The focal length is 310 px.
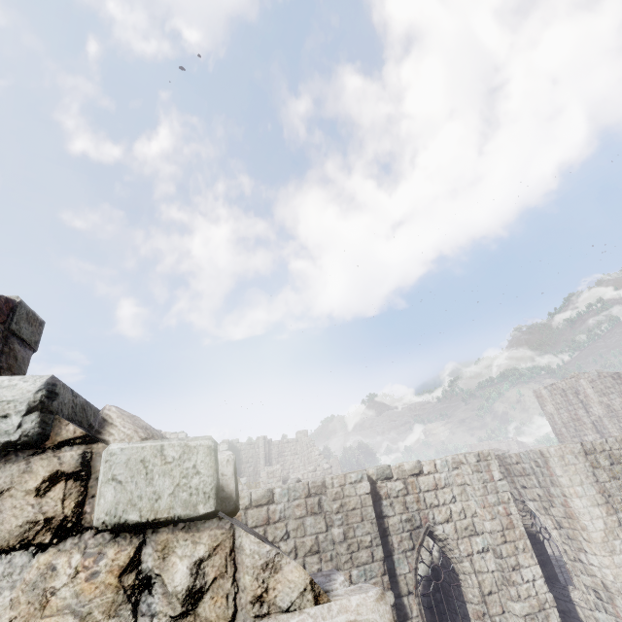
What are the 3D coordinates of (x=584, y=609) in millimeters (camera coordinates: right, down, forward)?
(9903, 10818, 11258)

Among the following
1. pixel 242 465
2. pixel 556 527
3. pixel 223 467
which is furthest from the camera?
pixel 242 465

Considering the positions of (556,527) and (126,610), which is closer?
(126,610)

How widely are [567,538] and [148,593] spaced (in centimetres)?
1584

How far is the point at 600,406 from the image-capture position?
28734 millimetres

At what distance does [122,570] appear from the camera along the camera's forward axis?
4.48ft

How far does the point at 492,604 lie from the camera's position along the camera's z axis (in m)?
9.20

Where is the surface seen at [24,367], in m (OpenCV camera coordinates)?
(-2.36, 0.47, 2.57)

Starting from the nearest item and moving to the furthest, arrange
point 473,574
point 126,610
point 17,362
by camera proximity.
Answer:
point 126,610, point 17,362, point 473,574

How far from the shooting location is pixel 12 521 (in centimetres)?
137

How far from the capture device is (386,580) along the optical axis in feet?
28.5

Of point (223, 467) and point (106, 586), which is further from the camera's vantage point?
point (223, 467)

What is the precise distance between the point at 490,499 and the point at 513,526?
0.97m

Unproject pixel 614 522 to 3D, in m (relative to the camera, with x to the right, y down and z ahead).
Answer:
(10.42, 7.25, 10.67)

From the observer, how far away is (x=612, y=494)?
11.4 metres

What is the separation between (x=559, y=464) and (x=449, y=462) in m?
4.25

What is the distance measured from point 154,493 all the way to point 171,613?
0.48m

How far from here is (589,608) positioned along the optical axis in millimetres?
11078

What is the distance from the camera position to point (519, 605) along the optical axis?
899 cm

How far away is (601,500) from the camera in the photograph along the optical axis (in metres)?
11.0

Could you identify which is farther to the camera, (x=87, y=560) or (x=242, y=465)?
(x=242, y=465)

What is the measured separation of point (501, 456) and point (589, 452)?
3447mm

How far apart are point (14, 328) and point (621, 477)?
17.9 metres
